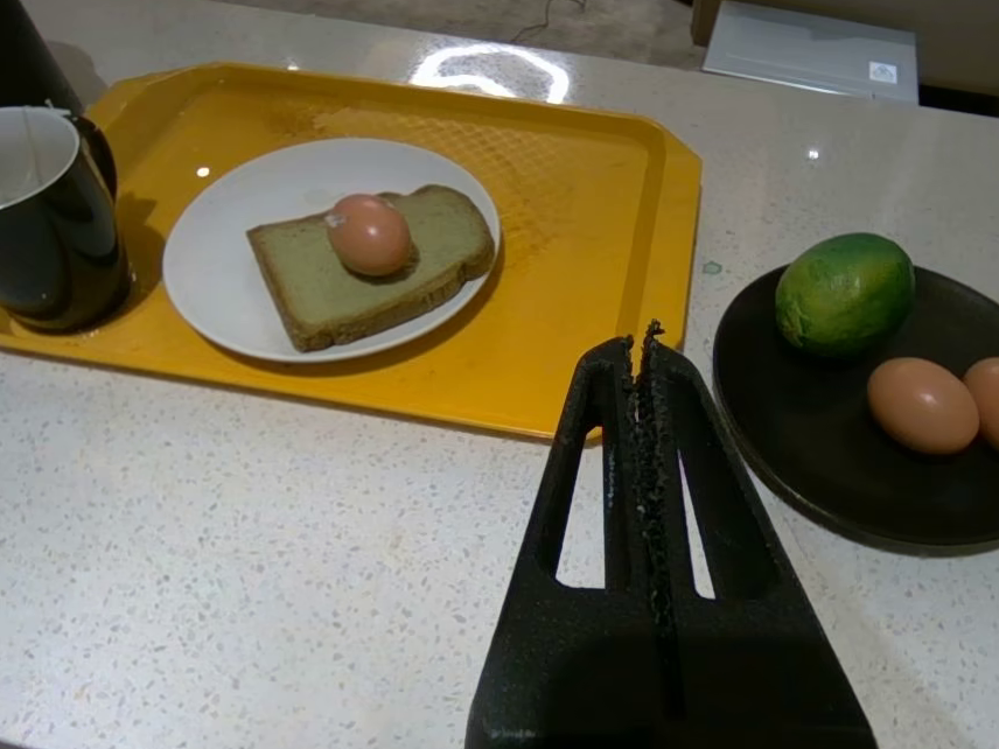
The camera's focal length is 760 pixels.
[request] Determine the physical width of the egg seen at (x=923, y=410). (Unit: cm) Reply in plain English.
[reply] A grasp on the egg seen at (x=923, y=410) requires a jaw opening of about 5.7 cm.
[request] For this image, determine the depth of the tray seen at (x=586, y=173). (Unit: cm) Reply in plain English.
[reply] The camera sees the tray seen at (x=586, y=173) at a depth of 54.2 cm.
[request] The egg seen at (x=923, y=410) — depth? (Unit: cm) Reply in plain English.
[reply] In camera coordinates, the egg seen at (x=923, y=410) has a depth of 37.8 cm.
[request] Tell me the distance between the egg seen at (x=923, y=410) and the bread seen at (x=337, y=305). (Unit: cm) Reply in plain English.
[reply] The vector from the egg seen at (x=923, y=410) to the bread seen at (x=337, y=305) has a length of 31.5 cm.
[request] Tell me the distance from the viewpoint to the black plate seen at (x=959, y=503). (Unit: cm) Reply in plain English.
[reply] The black plate seen at (x=959, y=503) lies at roughly 37.7 cm from the camera.
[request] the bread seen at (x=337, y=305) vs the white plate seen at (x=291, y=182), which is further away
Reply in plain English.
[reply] Of the bread seen at (x=337, y=305) and the white plate seen at (x=291, y=182), the more distant from the viewpoint is the white plate.
